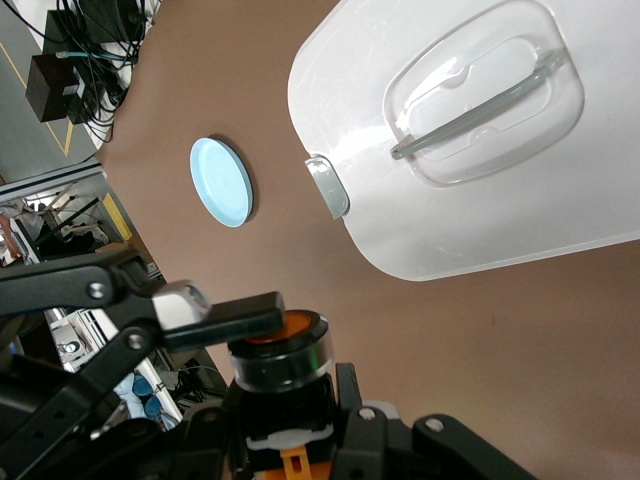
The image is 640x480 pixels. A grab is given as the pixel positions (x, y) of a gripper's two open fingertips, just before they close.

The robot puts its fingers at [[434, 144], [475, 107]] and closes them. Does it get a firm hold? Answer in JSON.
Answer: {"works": false, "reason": "too_narrow"}

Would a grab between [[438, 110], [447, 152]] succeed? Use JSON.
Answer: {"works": true}

